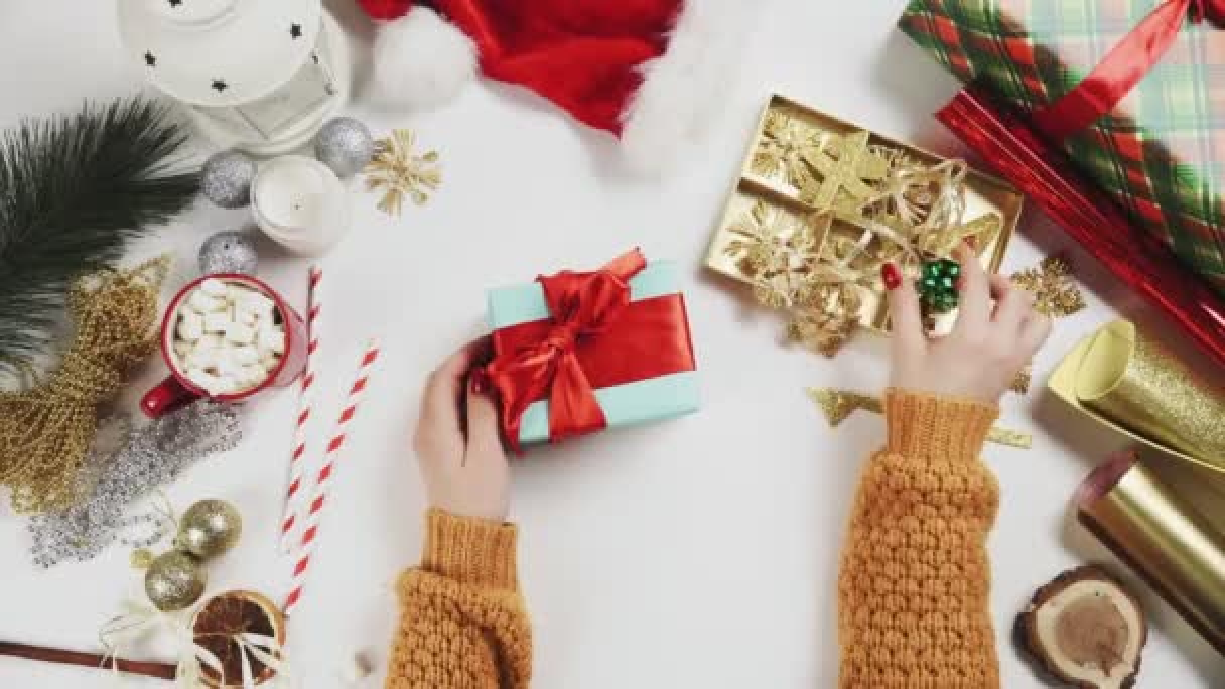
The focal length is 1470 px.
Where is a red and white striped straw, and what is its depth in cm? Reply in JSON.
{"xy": [303, 416], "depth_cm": 99.8}
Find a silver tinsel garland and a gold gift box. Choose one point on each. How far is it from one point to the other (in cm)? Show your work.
Silver tinsel garland: at (131, 484), depth ≈ 97.7 cm
Gold gift box: at (802, 208), depth ≈ 101.1 cm
Difference in the image plane ≈ 48.7 cm
Depth difference = 101.1 − 97.7 = 3.4 cm
Straight-line distance = √(difference in the image plane² + depth difference²) = √(48.7² + 3.4²) = 48.8 cm
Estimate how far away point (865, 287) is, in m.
1.002
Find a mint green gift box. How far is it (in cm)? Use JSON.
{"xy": [621, 393], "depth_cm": 94.8}
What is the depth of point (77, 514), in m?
0.980
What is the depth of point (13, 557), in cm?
98.5
